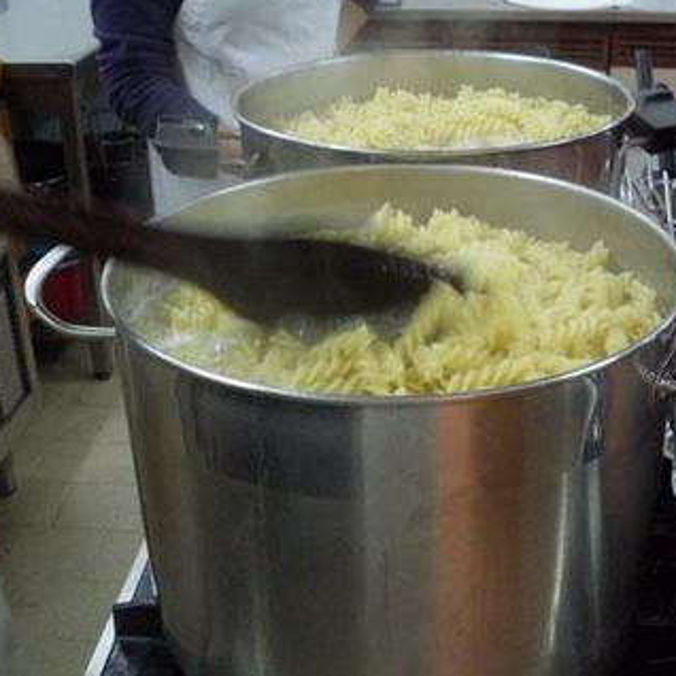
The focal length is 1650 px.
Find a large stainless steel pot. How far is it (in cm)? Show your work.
Location: (434, 77)
Endpoints: (234, 107), (626, 115)
Span in pixels = sqrt((626 - 234)**2 + (115 - 107)**2) = 392 px
Real span ~ 41.1 cm
Depth = focal length * real span / span in pixels = 1650 * 41.1 / 392 = 173.0 cm
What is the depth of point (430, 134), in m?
1.608
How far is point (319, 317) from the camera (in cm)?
118.3
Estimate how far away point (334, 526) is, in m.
1.054
